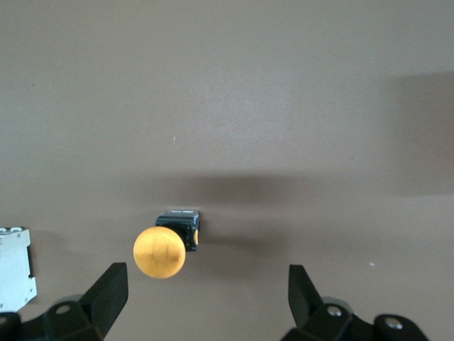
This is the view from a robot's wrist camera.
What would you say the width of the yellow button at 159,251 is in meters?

0.038

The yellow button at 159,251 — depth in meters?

0.198

